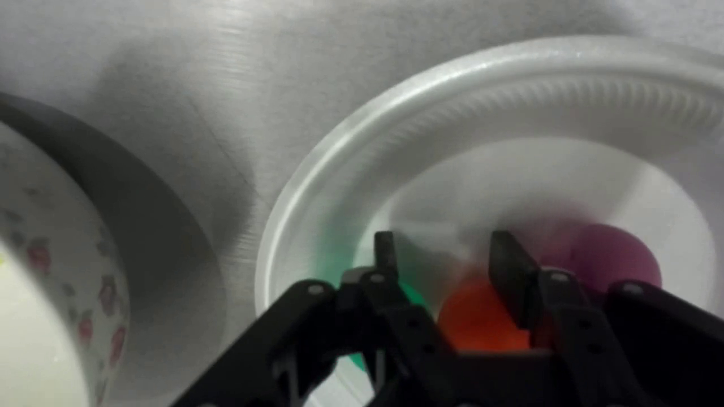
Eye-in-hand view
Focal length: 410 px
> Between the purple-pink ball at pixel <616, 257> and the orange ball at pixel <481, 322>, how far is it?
About 5.6 centimetres.
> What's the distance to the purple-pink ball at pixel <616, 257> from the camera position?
Roughly 15.4 centimetres.
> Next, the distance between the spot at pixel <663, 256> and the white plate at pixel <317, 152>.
~15.6 centimetres
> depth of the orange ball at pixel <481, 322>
Looks like 16.4 centimetres.
